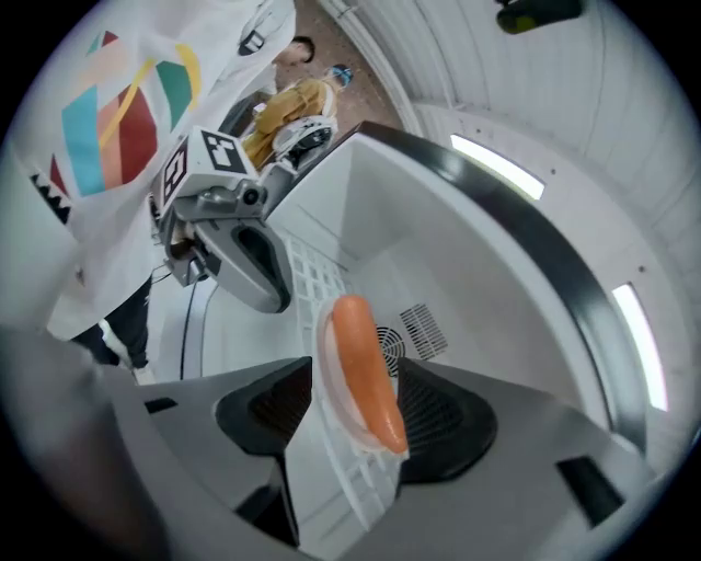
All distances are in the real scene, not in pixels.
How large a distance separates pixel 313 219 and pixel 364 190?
0.08 meters

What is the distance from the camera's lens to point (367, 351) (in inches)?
6.10

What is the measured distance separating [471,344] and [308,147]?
1.40 meters

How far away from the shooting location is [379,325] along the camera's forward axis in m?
0.29

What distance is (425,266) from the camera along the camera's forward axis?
0.27 m

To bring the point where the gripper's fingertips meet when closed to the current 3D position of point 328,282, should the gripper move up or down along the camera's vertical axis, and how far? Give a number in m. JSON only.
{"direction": "up", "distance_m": 0.049}

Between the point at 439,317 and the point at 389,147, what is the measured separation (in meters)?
0.23

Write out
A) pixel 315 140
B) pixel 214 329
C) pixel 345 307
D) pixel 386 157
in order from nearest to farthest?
pixel 386 157 → pixel 345 307 → pixel 214 329 → pixel 315 140

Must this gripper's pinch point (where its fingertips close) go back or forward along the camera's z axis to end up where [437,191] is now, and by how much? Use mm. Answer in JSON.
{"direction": "back", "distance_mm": 23}

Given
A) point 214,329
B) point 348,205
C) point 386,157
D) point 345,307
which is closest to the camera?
point 386,157

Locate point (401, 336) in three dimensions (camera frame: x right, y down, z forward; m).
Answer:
(0.083, 0.096, 0.260)

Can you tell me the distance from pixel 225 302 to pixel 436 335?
15.44 inches

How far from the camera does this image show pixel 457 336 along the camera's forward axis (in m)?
0.21

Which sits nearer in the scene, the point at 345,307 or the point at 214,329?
the point at 345,307

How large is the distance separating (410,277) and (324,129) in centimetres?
124.9

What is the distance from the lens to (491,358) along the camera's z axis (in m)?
0.17

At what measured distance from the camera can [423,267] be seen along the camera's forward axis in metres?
0.27

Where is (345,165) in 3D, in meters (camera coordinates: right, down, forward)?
(-0.007, -0.138, 0.178)

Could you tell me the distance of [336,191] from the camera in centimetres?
20.1

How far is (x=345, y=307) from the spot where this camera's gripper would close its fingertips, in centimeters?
7.4

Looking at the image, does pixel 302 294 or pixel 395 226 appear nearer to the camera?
pixel 302 294

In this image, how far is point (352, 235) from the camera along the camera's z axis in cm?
26.9

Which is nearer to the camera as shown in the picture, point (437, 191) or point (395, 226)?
point (437, 191)

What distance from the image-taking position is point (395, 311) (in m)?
0.28

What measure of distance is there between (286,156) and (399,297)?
4.336ft

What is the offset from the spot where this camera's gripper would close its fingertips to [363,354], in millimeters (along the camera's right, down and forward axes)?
(18, 20, 47)

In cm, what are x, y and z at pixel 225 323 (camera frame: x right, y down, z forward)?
(-25.7, 9.1, 28.4)
